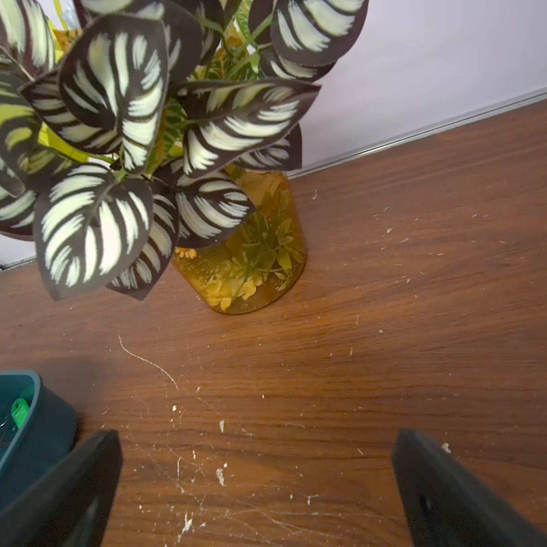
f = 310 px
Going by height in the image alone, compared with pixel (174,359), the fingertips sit lower.
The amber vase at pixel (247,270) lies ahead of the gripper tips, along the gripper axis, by 22 cm.
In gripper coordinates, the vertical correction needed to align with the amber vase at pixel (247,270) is 5 cm down.
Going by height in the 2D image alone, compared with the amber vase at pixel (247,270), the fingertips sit lower.
